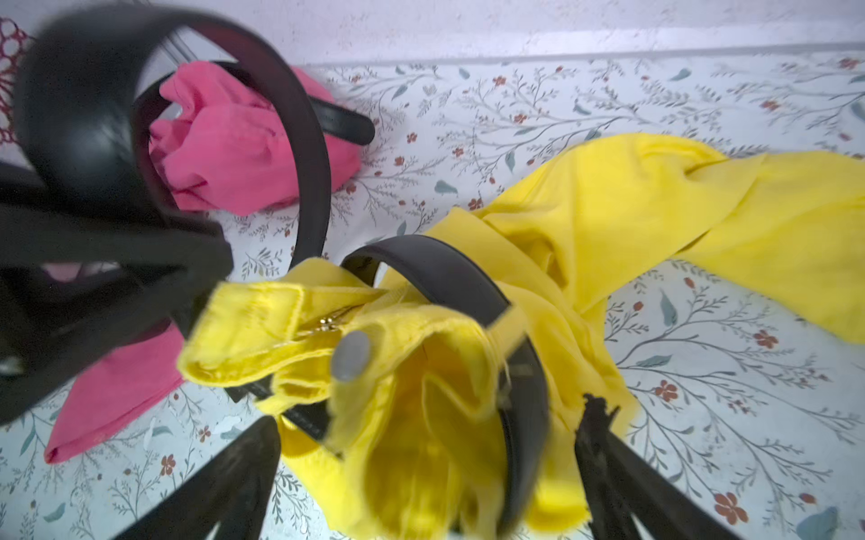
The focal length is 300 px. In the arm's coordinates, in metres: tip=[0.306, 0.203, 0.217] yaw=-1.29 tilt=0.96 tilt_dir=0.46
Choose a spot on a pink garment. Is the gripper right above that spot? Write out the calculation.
Pink garment: pixel (220, 152)
Spot straight below the gripper: (487, 432)
Gap right in the image: about -0.300 m
Gap up in the image: about 0.291 m
Image right, in the arm's axes = (cos(yaw), sin(yaw)) = (cos(-1.29), sin(-1.29)) = (0.277, -0.961)
Image up, in the arm's axes = (-sin(yaw), cos(yaw)) = (0.961, 0.277)
Move = gap right * image right + gap up * image up = -0.300 * (0.277, -0.961) + 0.291 * (0.961, 0.277) = (0.197, 0.369) m
New position = tip + move = (0.306, 0.203) + (0.197, 0.369) = (0.503, 0.572) m
Distance to move = sqrt(0.197^2 + 0.369^2) = 0.418 m
Lined up (within 0.02 m)? 0.418 >= 0.02, so no
